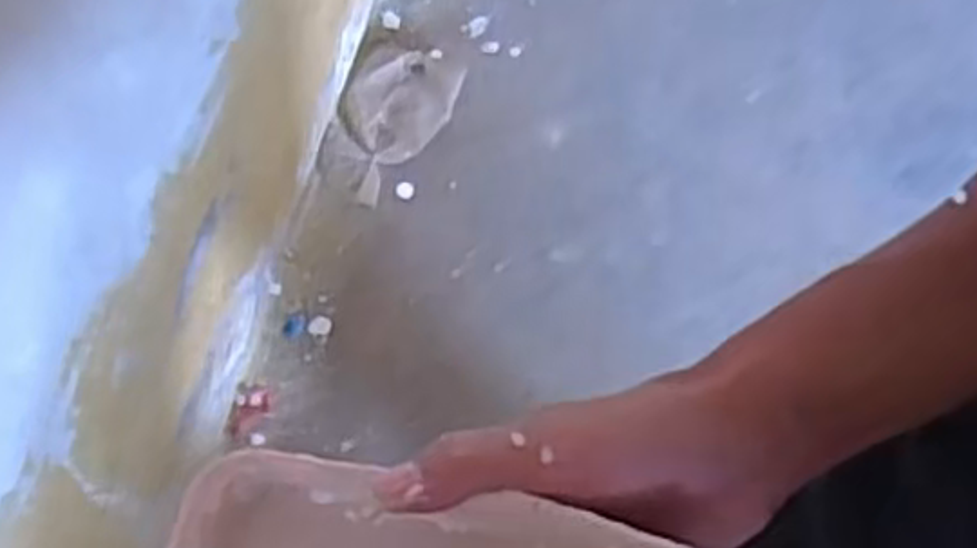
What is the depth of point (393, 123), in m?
1.604
